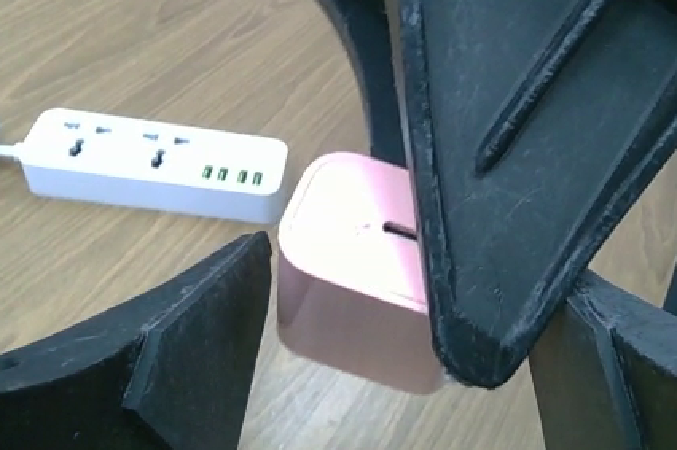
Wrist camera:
If a background remover erased everything farther away than the nearer of the white power strip at (158, 159) and the plug at (348, 293), would the white power strip at (158, 159) survive? Answer: No.
If a ripple spread out evenly in all directions from the camera, which object would it pass second, the white power strip at (158, 159) or the plug at (348, 293)? Answer: The white power strip.
If you trim the photo inward from its left edge, which gets cut off first, the plug at (348, 293) or the white power strip at (158, 159)? Answer: The white power strip.
If someone pokes the left side of the plug at (348, 293) from the camera's perspective, does it slide farther or closer with respect to the white power strip at (158, 159)? Answer: Farther.
